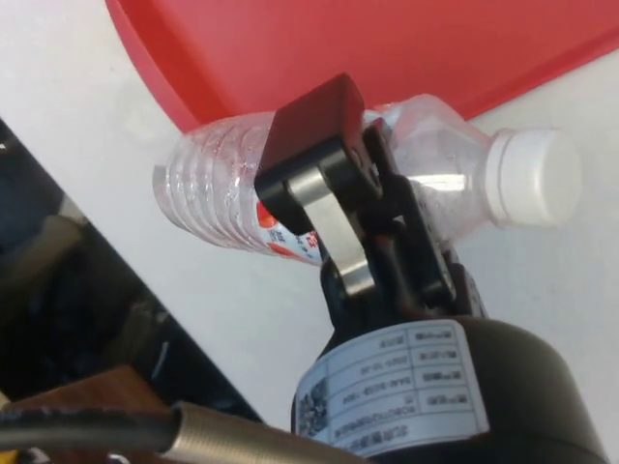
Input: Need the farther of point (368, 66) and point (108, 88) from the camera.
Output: Point (108, 88)
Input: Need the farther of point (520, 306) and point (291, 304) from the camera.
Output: Point (291, 304)
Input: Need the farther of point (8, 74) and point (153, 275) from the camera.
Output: Point (153, 275)
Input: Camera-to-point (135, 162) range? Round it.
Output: About 22 in
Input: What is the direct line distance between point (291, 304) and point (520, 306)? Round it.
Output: About 9 in
